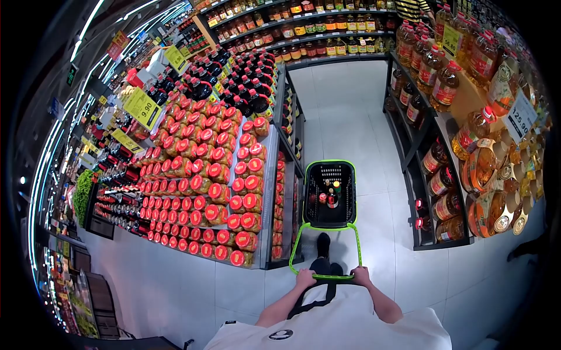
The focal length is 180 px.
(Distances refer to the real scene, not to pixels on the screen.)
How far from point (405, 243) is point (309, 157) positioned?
135.1 centimetres

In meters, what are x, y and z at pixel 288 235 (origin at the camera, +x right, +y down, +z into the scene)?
(0.020, 0.428, 1.163)

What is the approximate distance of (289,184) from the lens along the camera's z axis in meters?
1.31

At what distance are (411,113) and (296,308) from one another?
1.52m

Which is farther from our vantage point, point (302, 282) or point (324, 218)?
point (324, 218)

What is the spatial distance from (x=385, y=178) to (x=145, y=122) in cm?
193.9

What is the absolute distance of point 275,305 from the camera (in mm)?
451

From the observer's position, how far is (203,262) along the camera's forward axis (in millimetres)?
1773

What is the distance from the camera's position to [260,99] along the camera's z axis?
991 millimetres

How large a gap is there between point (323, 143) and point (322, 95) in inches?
33.51

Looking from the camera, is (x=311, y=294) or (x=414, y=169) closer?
(x=311, y=294)

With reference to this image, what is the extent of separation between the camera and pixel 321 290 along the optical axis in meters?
0.52

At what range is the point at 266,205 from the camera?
835 millimetres

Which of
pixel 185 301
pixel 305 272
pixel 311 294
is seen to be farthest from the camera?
pixel 185 301

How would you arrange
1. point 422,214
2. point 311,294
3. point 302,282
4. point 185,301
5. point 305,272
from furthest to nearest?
point 185,301
point 422,214
point 305,272
point 302,282
point 311,294

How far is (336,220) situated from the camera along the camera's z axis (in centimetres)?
151.2

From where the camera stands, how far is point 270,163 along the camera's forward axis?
91.9 centimetres

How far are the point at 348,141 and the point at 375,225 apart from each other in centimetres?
97.3

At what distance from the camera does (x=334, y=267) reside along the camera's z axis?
1.29 metres

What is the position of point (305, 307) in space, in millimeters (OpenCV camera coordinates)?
(65, 423, 435)

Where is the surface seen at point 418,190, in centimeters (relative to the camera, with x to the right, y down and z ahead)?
(113.3, 15.9, 120.0)

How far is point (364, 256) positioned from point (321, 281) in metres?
1.01

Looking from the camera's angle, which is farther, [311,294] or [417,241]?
[417,241]
